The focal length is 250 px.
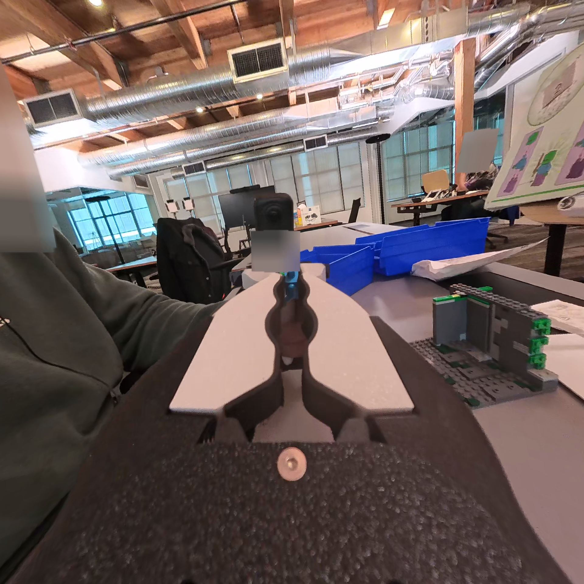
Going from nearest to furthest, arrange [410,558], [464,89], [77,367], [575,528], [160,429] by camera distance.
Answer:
[410,558] < [160,429] < [575,528] < [77,367] < [464,89]

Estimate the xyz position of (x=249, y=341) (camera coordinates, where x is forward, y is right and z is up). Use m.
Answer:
(0.084, -0.014, -0.017)

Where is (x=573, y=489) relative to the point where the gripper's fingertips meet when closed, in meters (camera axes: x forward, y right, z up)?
(0.021, 0.190, -0.142)

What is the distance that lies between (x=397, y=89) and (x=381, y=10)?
5.701ft

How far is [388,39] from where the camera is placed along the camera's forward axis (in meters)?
2.99

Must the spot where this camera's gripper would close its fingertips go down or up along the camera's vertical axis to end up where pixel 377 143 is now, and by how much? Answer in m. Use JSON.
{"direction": "up", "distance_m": 2.638}

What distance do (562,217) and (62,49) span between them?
4446 millimetres

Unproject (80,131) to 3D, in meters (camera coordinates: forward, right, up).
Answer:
(3.448, -2.981, 2.262)

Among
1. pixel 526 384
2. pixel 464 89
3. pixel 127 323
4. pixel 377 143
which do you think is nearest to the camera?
pixel 526 384

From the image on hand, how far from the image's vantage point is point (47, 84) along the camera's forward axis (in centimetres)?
359.5

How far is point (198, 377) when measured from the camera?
2.82 inches

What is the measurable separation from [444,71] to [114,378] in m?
6.08

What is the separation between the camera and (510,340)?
0.863 ft

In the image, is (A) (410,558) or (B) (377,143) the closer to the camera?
(A) (410,558)

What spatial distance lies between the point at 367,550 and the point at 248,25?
4950 millimetres

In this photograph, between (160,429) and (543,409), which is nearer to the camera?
(160,429)

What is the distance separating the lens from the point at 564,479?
171mm

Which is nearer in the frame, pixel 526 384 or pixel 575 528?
pixel 575 528

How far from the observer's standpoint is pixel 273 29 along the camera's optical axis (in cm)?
340.5

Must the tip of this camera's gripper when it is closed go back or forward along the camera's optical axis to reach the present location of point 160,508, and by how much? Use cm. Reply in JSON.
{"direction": "back", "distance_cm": 10.1}

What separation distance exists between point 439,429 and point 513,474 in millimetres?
202

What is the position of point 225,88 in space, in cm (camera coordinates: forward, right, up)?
(318.2, -86.7, 264.9)

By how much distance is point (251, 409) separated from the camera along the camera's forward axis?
0.224ft

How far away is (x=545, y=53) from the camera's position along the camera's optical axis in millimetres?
3594

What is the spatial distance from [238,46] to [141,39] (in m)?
1.25

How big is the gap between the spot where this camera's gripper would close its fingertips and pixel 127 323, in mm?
348

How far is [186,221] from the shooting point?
1559 mm
